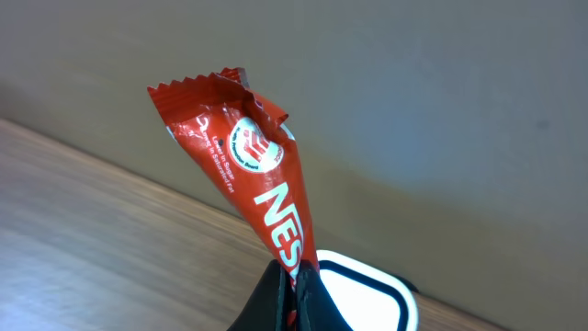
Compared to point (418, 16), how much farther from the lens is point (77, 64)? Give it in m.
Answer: It's 0.099 m deeper.
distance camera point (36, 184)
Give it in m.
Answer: The depth is 0.293 m.
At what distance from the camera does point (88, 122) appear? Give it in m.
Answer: Around 0.293 m.
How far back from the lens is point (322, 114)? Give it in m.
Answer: That's 0.202 m.
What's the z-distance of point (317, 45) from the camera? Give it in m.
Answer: About 0.171 m from the camera.
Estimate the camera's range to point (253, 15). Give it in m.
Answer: It's roughly 0.171 m from the lens.
